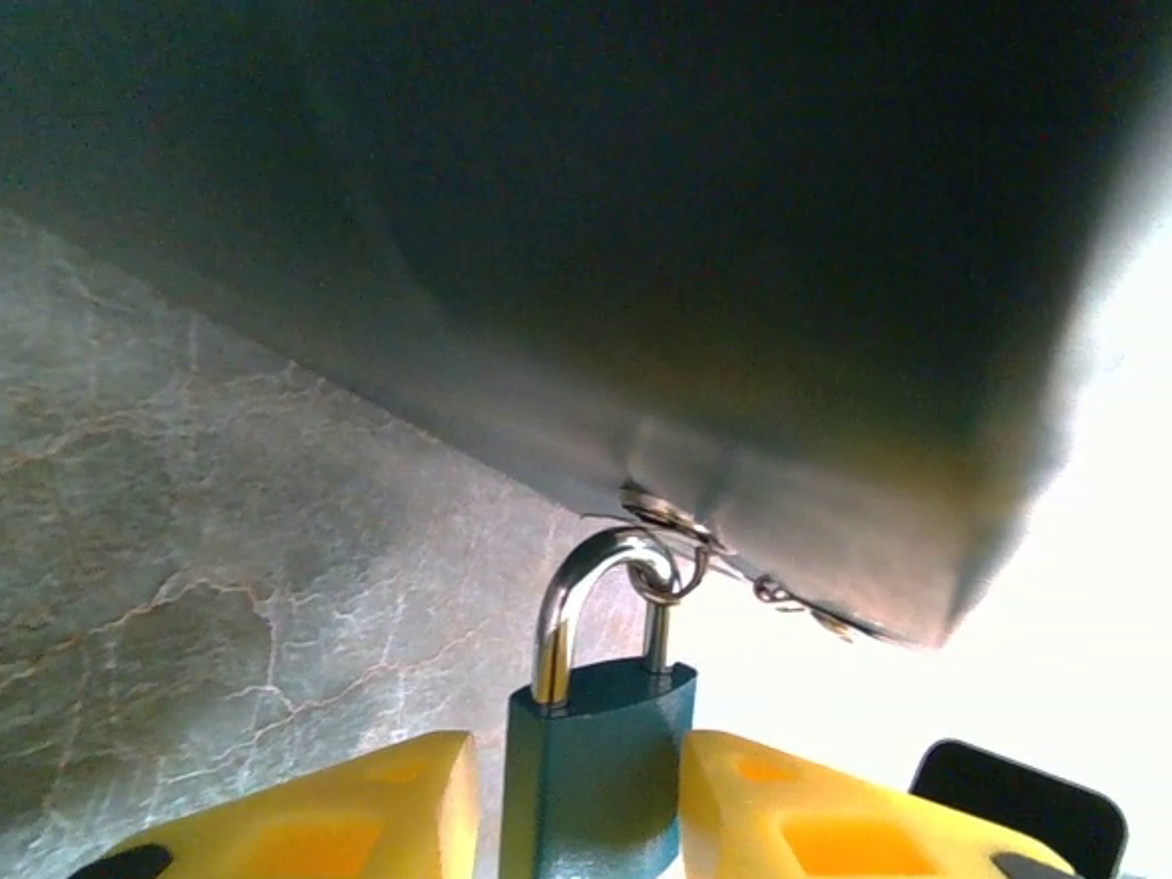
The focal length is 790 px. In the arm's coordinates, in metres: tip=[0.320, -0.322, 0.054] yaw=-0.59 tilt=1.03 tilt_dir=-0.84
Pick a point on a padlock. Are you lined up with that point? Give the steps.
Padlock: pixel (597, 780)
Going straight down, the gripper lands at: (577, 768)
Offset right in the image ≈ 0.001 m
Offset up in the image ≈ -0.001 m
Image right, in the arm's axes = (cos(yaw), sin(yaw)) = (cos(-0.59), sin(-0.59)) = (0.831, -0.556)
Image up, in the arm's axes = (-sin(yaw), cos(yaw)) = (0.556, 0.831)
Move = offset right × image right + offset up × image up = 0.001 × (0.831, -0.556) + (-0.001) × (0.556, 0.831) = (0.000, -0.001) m
New position = tip + move = (0.320, -0.322) + (0.000, -0.001) = (0.320, -0.323) m
Distance to move = √(0.000² + (-0.001)²) = 0.001 m
Lined up (within 0.02 m)? 0.001 < 0.02, so yes
